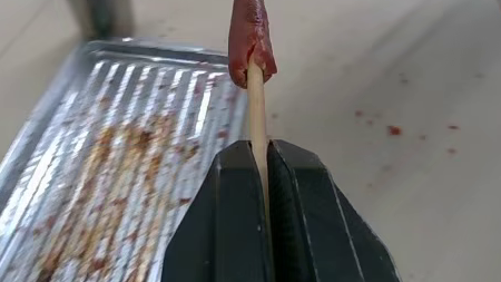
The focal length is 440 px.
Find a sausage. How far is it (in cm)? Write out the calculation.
Location: (249, 20)
Edge pixels: (231, 23), (267, 19)
Size in pixels = sqrt((267 - 231)^2 + (23 - 19)^2) = 36 px
Physical size ≈ 1.2 cm
Depth = focal length * physical size / size in pixels = 440 * 1.2 / 36 = 14.7 cm
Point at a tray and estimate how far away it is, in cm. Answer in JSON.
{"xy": [47, 279], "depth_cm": 21.7}
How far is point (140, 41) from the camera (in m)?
0.35
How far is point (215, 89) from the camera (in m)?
0.31
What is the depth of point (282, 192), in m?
0.08
